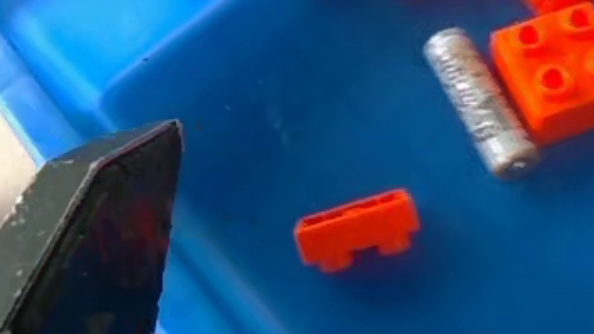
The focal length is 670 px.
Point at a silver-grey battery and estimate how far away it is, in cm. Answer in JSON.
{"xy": [504, 145], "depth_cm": 17.5}
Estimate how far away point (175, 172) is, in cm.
9.5
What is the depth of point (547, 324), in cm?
16.0
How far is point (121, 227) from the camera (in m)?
0.075
